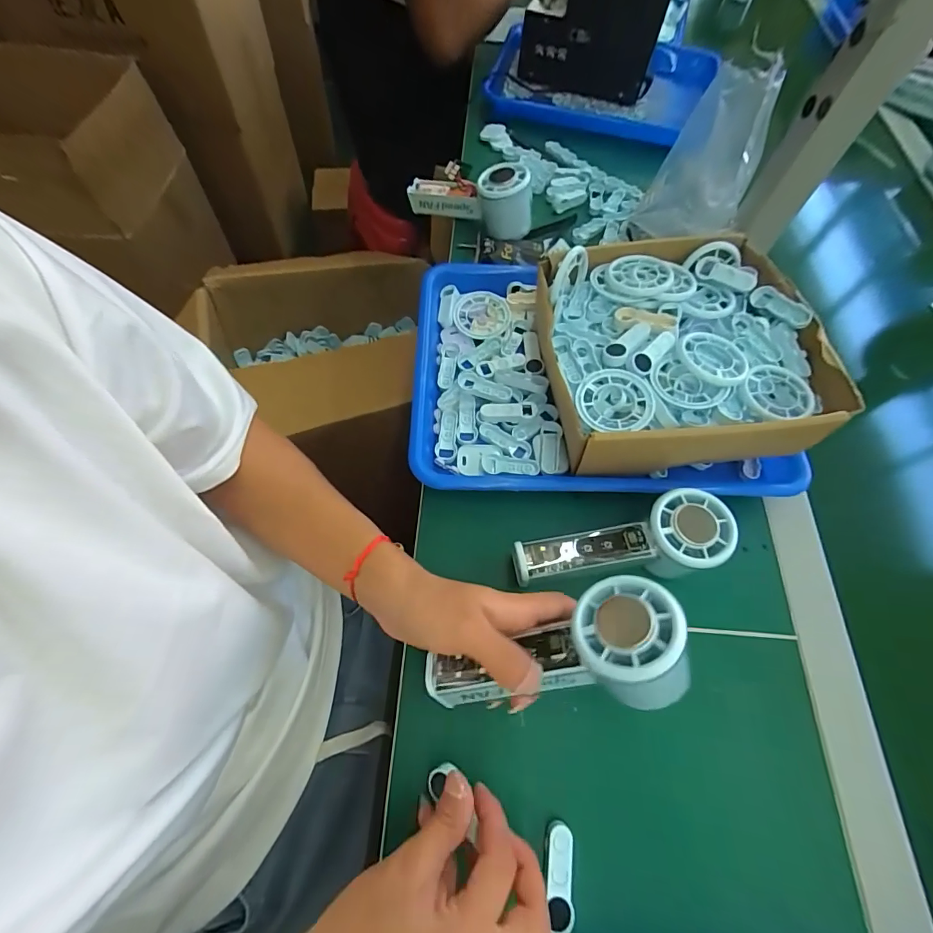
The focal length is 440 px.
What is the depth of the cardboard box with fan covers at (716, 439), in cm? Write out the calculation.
Edge pixels: (549, 387), (858, 389)
Actual size ≈ 27.0 cm
Size in pixels = √((858 − 549)² + (389 − 387)²) = 309 px
Depth = focal length × actual size ÷ size in pixels = 440 × 27.0 ÷ 309 = 38.4 cm
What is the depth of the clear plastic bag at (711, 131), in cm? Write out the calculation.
Edge pixels: (778, 52), (673, 236)
Actual size ≈ 20.4 cm
Size in pixels = √((778 − 673)² + (236 − 52)²) = 212 px
Depth = focal length × actual size ÷ size in pixels = 440 × 20.4 ÷ 212 = 42.3 cm
